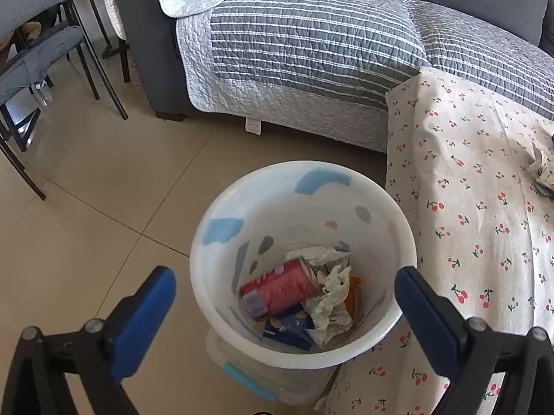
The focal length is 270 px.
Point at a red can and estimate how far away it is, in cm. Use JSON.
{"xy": [280, 288], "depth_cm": 30.1}
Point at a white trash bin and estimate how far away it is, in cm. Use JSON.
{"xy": [399, 225], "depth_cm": 20.9}
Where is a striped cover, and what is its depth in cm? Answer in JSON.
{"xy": [308, 40], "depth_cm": 43.8}
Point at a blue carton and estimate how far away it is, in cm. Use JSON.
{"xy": [289, 329], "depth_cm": 30.1}
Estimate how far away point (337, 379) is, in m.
0.269
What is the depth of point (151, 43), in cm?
55.6
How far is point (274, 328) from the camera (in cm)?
30.3
